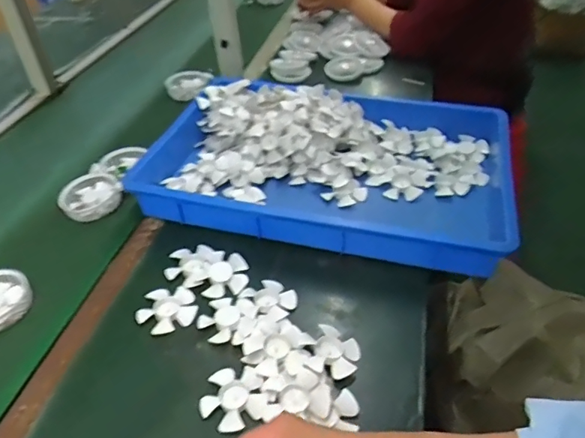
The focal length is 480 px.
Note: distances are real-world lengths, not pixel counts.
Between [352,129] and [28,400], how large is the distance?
25.47 inches

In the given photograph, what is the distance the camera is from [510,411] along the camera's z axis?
3.447 feet

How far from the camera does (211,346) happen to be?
571 millimetres

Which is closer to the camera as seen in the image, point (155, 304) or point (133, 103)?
point (155, 304)

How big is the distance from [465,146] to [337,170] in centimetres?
25.2

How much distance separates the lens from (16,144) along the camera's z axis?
37.32 inches

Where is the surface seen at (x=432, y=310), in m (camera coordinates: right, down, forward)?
(0.419, 0.273, 1.423)

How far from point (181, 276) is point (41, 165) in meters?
0.449

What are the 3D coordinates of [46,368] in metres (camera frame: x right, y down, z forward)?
(-0.289, 0.175, 0.557)

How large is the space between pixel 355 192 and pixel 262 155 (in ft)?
0.574

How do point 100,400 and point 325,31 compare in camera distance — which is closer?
point 100,400

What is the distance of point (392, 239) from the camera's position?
618 millimetres

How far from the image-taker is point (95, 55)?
128.1 centimetres

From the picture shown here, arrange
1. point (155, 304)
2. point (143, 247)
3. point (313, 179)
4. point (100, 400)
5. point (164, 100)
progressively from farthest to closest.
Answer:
point (164, 100), point (313, 179), point (143, 247), point (155, 304), point (100, 400)

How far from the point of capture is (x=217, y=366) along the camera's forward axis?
21.95 inches

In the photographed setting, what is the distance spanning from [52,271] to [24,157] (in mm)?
310

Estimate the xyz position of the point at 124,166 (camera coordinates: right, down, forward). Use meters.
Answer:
(-0.293, -0.092, 0.827)

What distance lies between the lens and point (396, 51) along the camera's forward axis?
5.179ft

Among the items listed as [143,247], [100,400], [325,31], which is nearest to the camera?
[100,400]

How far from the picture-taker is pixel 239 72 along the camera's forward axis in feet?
3.432

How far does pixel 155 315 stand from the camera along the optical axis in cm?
60.4

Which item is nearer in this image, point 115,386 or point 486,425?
point 115,386

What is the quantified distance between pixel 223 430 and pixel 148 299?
0.208 m
